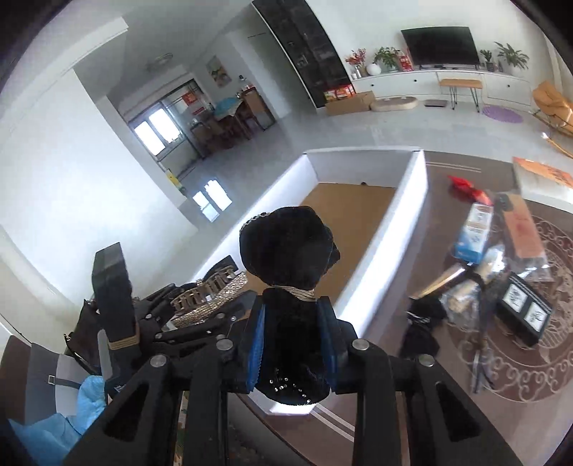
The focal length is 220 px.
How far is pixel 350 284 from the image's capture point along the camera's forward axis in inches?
9.46

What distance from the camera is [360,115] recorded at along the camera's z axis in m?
2.366

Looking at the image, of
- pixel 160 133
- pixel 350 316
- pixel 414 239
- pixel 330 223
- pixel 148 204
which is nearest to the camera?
pixel 350 316

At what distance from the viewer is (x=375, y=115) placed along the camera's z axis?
86.54 inches

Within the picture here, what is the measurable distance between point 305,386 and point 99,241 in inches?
88.97

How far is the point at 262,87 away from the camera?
11.723ft

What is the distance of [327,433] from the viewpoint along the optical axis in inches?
8.32

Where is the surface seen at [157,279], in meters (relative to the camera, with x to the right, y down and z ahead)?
(-1.378, 0.349, 2.008)

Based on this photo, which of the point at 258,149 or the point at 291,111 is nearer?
the point at 258,149

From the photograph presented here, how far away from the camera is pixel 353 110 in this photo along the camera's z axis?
96.27 inches

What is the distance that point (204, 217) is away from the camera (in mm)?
2527

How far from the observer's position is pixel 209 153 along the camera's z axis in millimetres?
4578

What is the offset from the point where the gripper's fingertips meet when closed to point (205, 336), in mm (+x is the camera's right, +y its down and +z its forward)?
(-69, 37, 31)

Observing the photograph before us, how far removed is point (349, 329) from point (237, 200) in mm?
2384

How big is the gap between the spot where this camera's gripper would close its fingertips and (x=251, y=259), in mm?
37

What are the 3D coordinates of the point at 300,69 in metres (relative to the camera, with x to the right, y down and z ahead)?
(0.175, -2.793, 2.673)

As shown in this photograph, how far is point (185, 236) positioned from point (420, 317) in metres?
2.357

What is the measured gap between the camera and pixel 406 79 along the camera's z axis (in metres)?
1.813

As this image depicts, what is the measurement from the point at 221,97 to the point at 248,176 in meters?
3.116

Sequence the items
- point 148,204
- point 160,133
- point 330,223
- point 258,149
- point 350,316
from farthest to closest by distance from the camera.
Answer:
point 160,133 → point 258,149 → point 148,204 → point 330,223 → point 350,316

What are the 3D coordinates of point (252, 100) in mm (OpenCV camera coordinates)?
(-736, -2900, 3678)

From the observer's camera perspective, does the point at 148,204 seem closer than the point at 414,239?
No

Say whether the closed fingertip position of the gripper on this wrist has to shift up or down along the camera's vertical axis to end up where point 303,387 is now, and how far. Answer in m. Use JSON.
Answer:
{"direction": "down", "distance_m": 0.038}

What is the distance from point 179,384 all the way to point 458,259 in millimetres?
359

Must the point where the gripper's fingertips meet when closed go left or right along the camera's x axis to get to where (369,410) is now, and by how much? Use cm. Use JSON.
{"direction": "right", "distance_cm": 2.1}

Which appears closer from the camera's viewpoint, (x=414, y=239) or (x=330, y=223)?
(x=414, y=239)

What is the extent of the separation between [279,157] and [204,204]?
3.858ft
